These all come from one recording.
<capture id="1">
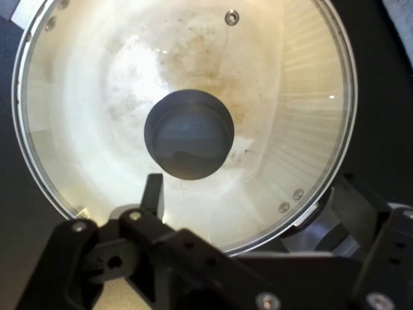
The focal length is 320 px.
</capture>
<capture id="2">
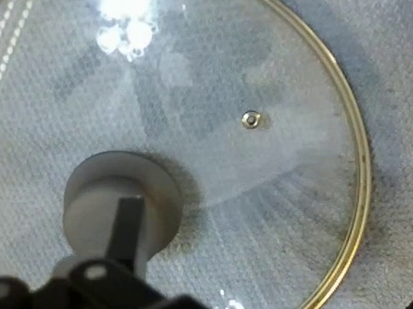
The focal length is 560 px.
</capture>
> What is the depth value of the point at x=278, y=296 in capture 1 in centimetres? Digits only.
7
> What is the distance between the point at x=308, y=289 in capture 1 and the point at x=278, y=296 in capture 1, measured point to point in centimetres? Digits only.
2
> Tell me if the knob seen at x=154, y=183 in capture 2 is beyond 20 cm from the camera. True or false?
true
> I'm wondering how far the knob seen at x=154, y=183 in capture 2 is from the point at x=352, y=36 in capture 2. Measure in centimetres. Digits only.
12
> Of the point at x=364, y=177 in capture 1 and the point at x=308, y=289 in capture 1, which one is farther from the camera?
point at x=364, y=177 in capture 1
